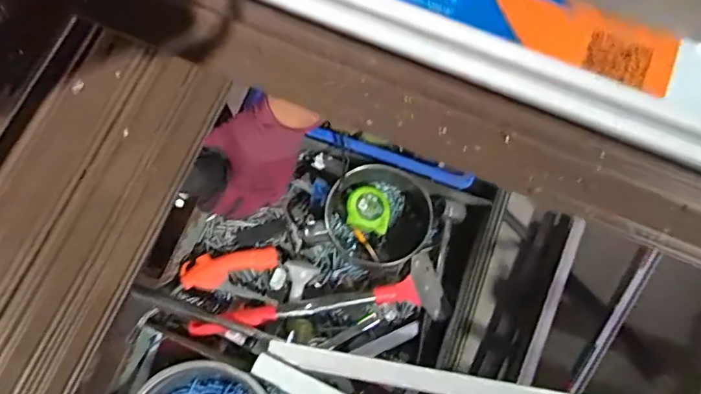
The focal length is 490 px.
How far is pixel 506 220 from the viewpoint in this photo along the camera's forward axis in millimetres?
1286

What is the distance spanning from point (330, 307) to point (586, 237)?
82.1cm

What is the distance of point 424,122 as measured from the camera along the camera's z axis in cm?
23.0

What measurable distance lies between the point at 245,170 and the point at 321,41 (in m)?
0.354

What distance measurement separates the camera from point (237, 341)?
70.9 centimetres

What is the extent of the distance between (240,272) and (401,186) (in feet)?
0.906

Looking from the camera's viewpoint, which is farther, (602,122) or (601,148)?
(601,148)

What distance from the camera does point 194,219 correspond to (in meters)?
0.719

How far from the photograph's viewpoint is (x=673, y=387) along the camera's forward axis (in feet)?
3.985

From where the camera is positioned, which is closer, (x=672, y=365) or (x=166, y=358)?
(x=166, y=358)

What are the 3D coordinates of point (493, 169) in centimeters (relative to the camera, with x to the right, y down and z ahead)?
(6.6, -1.3, 22.7)

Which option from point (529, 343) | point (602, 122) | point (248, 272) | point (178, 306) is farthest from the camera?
point (529, 343)

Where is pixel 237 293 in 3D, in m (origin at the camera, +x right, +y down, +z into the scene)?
(-0.167, 0.143, 0.728)

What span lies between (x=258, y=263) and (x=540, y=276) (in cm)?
78.1

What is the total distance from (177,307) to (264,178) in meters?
0.234

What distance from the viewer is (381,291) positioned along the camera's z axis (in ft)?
2.358

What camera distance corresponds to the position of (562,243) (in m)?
1.231

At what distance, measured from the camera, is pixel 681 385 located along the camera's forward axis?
121.1 cm

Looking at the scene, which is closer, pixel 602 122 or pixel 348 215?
pixel 602 122

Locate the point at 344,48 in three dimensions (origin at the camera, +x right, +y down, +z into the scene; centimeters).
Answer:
(-0.2, -6.7, 22.1)

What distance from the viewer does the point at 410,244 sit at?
2.463 ft

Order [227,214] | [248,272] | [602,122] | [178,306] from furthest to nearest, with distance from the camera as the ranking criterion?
1. [248,272]
2. [178,306]
3. [227,214]
4. [602,122]

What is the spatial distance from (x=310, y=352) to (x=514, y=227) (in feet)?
2.615
